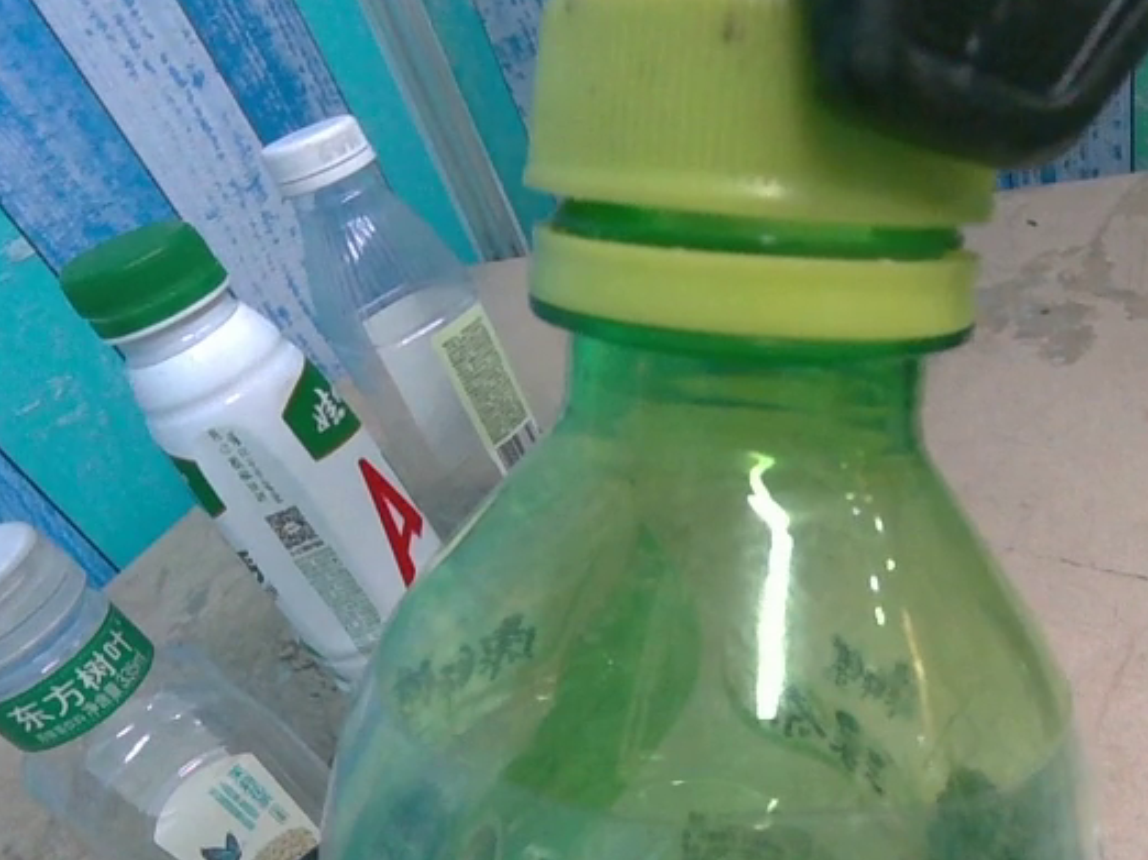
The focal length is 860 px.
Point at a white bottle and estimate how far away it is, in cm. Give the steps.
Position in the image: (276, 456)
Opposite edges: (190, 488), (330, 386)
Span in pixels = sqrt((330 - 190)^2 + (488 - 386)^2) = 173 px
Real span ≈ 5.3 cm
Depth = focal length * real span / span in pixels = 860 * 5.3 / 173 = 26.3 cm
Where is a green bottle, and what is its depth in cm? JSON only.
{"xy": [711, 751], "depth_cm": 5.2}
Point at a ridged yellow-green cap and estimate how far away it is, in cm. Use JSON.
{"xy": [676, 102], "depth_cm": 4.8}
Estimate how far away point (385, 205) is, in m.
0.35
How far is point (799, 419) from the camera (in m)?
0.06
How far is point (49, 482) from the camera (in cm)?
52.4
